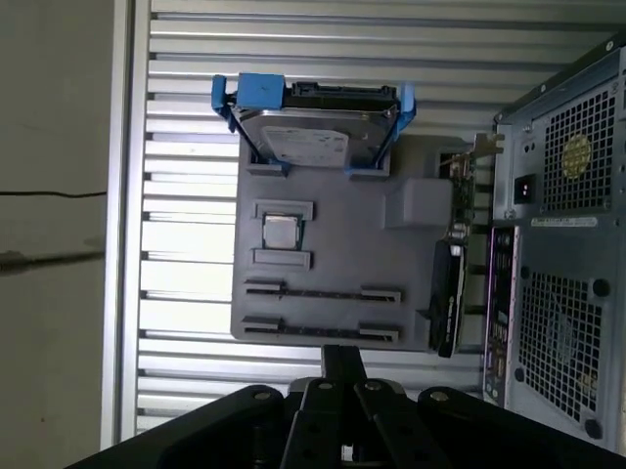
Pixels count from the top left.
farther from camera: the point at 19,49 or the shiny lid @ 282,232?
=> the point at 19,49
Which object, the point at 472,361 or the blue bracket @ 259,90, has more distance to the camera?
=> the point at 472,361
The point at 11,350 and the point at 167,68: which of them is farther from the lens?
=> the point at 11,350
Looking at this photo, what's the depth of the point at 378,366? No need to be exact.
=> roughly 38 centimeters
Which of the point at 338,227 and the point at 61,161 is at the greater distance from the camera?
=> the point at 61,161
